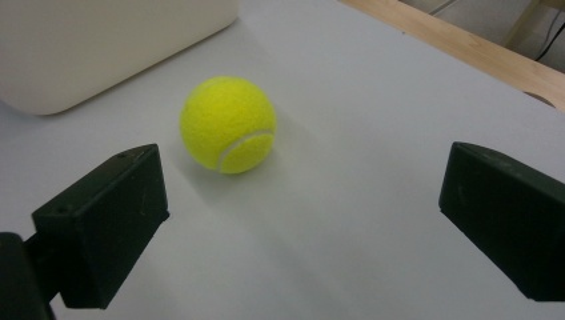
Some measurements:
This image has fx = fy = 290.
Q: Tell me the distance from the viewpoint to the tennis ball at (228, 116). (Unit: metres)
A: Around 0.174 m
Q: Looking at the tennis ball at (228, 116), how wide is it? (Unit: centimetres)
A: Around 6.2 cm
